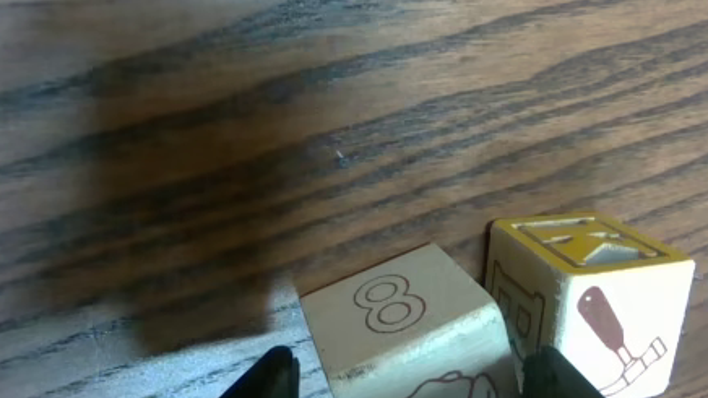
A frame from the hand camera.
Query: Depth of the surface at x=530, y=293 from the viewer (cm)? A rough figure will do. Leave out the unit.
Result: 10
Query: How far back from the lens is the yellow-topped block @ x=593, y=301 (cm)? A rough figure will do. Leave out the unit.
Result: 9
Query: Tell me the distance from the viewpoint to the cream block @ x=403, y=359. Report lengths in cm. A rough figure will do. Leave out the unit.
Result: 9
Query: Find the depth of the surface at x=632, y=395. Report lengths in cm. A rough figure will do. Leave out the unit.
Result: 10
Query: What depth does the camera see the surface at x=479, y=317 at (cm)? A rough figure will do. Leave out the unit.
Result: 9
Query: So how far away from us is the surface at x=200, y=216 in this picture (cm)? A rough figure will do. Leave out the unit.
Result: 10
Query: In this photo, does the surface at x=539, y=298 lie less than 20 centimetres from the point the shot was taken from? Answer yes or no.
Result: yes
